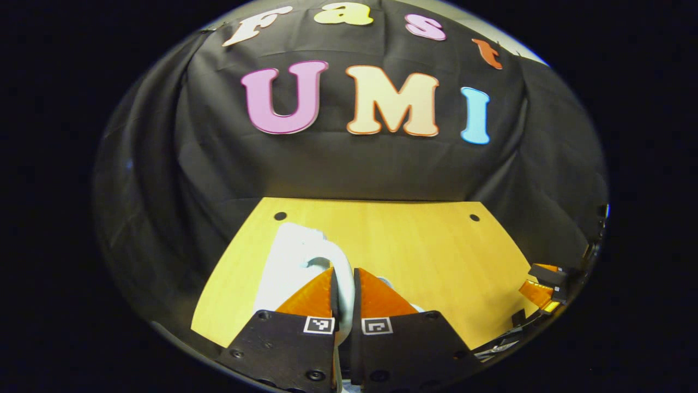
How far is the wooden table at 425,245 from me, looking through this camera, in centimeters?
About 50.4 cm from the camera.
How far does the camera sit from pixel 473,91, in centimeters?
Roughly 42.4 cm.
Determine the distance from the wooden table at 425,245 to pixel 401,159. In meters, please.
About 0.354 m apart.
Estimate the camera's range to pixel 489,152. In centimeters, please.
Its depth is about 56.7 cm.
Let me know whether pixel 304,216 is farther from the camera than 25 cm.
Yes
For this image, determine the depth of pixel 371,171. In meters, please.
Roughly 0.638 m.
